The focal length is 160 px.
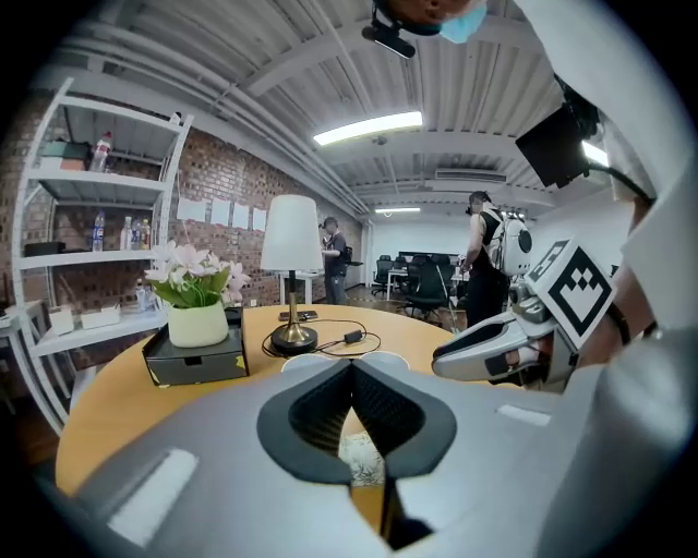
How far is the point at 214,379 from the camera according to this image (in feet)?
0.763

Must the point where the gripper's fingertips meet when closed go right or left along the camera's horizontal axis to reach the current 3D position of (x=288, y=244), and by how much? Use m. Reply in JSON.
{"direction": "left", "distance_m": 0.135}

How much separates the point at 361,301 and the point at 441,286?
2.073 m

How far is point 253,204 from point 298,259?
2.122 meters

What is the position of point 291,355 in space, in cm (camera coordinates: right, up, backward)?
(-13.6, -18.7, -36.5)

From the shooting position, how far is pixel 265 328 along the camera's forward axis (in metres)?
0.503

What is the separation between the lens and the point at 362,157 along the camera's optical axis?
2.330 metres

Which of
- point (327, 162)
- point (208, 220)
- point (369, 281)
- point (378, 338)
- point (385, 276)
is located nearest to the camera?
point (378, 338)

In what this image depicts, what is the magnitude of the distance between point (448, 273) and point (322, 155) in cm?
282.8

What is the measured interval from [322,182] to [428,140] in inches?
85.72

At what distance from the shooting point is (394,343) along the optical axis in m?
0.450

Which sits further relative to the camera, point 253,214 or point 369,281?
point 369,281

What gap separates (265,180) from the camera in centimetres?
197.4

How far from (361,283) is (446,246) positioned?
2.937 meters

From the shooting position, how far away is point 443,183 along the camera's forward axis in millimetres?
2725

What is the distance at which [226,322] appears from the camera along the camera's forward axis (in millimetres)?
308

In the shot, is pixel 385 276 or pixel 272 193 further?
pixel 385 276

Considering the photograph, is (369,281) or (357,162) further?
(369,281)

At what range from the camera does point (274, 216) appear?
334mm

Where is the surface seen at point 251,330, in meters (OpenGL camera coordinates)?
(-0.314, -0.170, -0.476)

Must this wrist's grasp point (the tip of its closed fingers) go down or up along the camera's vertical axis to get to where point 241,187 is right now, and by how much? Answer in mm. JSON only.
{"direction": "up", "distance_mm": 1169}

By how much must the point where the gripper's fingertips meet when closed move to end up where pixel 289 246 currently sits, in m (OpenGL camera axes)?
(-0.132, 0.121, -0.225)

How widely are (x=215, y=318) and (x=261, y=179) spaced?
2.378 meters

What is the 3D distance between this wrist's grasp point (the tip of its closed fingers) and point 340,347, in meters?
0.343

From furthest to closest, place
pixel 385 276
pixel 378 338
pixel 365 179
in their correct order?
pixel 385 276 → pixel 365 179 → pixel 378 338

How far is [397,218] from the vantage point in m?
4.729

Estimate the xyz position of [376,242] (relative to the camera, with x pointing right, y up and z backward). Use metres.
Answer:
(0.902, 1.144, -5.093)
